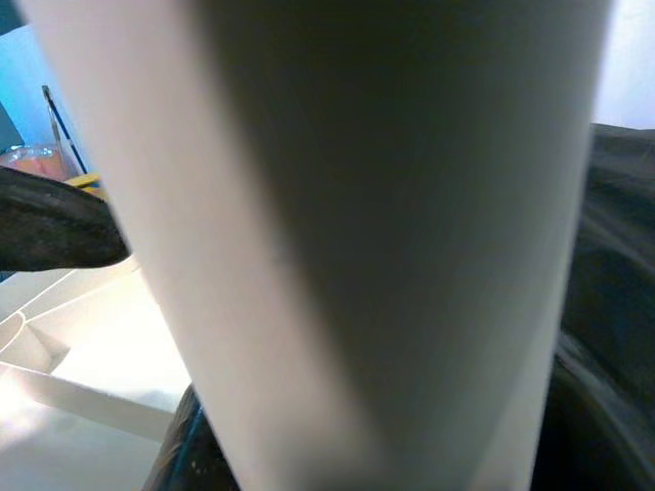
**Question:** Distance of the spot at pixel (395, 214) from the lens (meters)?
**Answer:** 0.047

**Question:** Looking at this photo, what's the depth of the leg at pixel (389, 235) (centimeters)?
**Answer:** 4.7

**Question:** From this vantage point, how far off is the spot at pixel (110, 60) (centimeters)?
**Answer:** 4.6

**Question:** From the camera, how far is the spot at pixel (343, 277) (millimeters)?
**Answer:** 49

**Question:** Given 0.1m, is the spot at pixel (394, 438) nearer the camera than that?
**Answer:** yes

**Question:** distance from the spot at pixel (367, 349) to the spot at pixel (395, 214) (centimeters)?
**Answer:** 1.8

